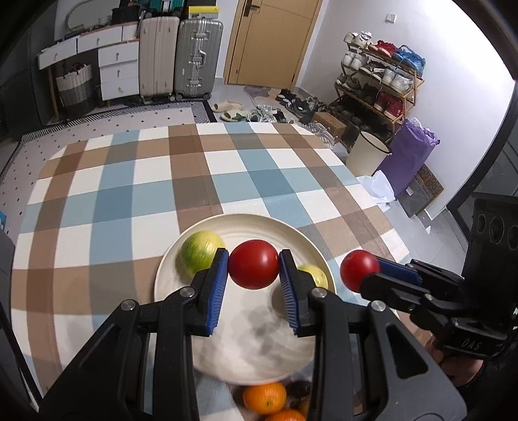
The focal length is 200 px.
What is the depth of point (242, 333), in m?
0.175
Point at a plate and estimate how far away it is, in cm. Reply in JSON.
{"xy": [252, 347], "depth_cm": 16.6}
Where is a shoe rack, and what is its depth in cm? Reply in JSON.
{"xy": [409, 98], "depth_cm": 95.6}
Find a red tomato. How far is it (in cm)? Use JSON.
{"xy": [252, 262], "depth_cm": 10.9}
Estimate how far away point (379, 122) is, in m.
1.255
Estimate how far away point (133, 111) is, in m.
1.251
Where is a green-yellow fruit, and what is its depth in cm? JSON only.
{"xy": [198, 249], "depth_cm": 18.1}
